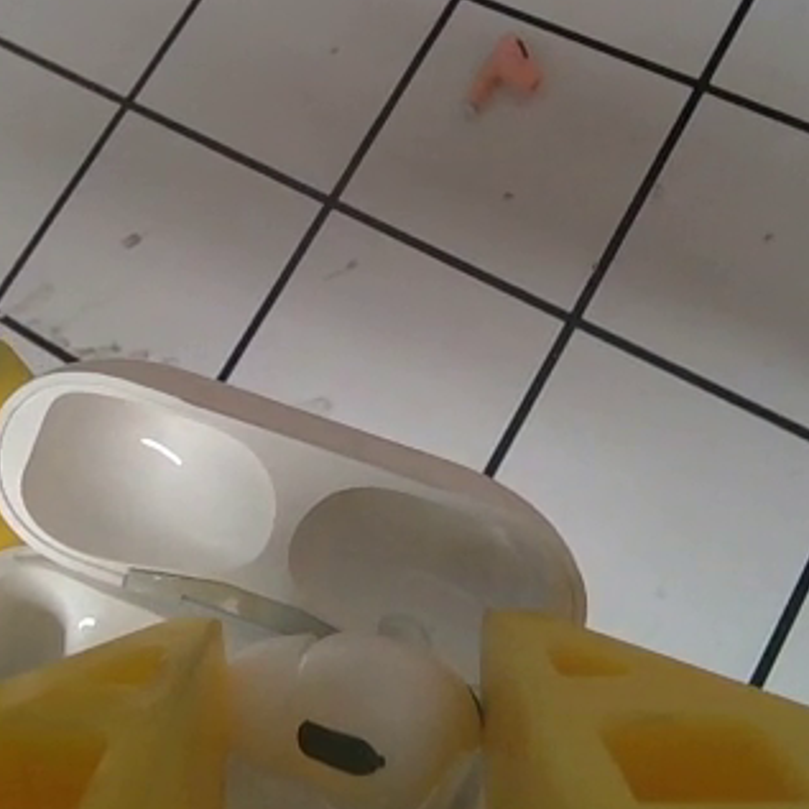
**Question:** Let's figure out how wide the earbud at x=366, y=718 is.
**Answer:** 0.014m

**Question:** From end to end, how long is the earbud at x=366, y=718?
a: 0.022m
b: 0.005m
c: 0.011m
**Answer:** a

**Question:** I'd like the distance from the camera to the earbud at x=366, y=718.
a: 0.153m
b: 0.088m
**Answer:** b

